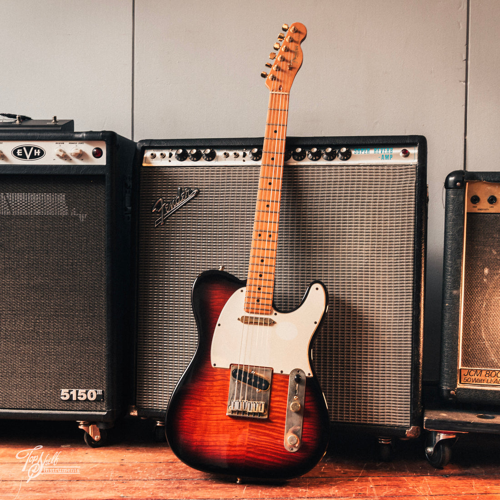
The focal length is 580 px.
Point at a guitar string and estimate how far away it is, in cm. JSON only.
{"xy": [272, 197], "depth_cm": 124.6}
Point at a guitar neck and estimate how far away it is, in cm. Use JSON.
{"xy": [267, 209], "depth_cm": 124.4}
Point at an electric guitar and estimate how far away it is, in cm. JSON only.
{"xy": [253, 341], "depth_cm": 119.2}
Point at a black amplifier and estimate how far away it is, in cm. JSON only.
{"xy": [314, 243], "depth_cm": 127.1}
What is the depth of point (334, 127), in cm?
155.9
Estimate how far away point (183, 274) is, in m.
1.308
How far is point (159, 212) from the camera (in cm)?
132.2
